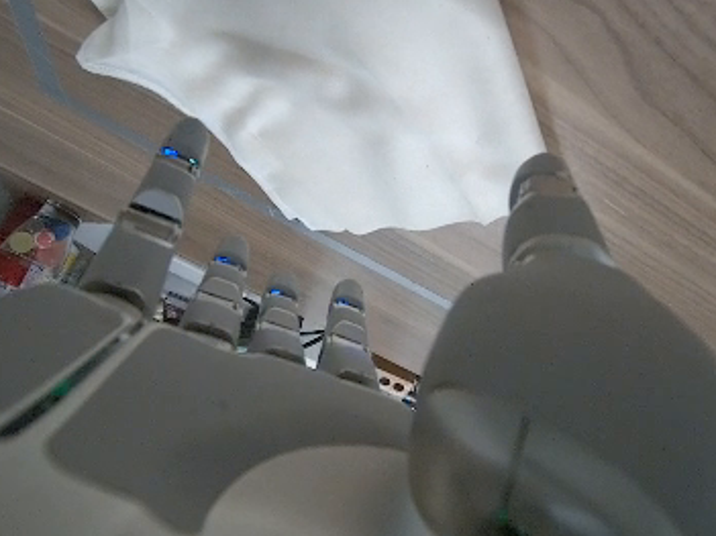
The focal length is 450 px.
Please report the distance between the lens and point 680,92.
0.192 meters
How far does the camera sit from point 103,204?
0.560 meters
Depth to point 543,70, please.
0.205 meters
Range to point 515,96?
0.210 meters
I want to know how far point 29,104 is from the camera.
0.410 meters
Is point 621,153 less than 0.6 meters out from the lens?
yes
